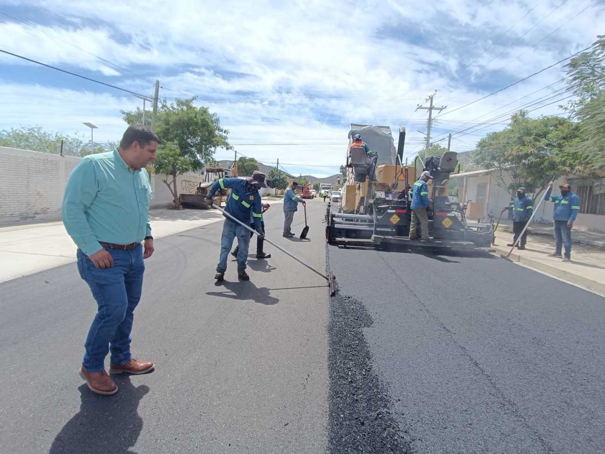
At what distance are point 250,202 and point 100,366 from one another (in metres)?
3.68

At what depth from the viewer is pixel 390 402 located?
275cm

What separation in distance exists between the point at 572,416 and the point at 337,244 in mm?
7050

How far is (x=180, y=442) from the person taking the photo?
225 centimetres

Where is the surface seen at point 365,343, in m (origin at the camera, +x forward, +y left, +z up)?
(3.76, -0.60, -1.13)

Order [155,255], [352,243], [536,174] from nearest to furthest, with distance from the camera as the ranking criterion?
1. [155,255]
2. [352,243]
3. [536,174]

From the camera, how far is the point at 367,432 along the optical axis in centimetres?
241

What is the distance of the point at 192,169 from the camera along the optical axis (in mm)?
21844

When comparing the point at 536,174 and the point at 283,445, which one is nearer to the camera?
the point at 283,445

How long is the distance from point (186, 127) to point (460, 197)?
23.4 m

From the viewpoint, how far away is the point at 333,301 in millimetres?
5102

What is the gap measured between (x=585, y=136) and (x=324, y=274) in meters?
7.38

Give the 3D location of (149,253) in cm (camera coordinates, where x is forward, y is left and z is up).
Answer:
(328, 129, -22)

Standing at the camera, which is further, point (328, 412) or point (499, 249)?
point (499, 249)

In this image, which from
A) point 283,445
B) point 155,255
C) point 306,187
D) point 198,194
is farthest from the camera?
point 306,187

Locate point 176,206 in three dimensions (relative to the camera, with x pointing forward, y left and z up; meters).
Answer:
(23.19, 7.52, 1.21)

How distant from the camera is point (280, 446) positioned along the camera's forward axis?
2.26m

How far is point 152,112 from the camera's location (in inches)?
788

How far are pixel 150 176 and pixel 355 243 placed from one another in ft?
48.0

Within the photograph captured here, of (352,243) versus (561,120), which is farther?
(561,120)

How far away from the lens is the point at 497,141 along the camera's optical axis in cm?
1568

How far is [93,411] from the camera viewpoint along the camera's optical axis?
8.23 ft

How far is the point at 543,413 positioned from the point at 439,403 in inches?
27.8
